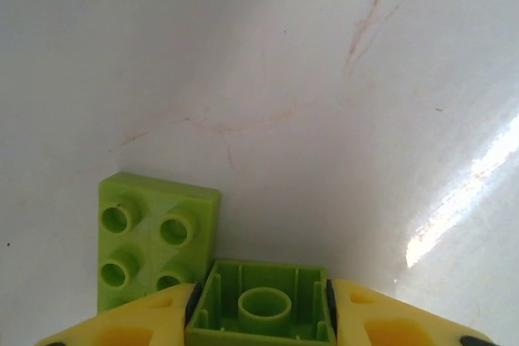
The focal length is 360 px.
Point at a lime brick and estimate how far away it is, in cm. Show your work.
Position in the image: (260, 328)
Opposite edges: (188, 324), (330, 324)
Span in the image = 330 − 188 = 142 px
Physical span ≈ 2.9 cm
Depth = focal length × physical span / span in the image = 360 × 2.9 / 142 = 7.4 cm
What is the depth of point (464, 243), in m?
0.09
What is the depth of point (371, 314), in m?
0.07
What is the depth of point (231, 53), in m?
0.09
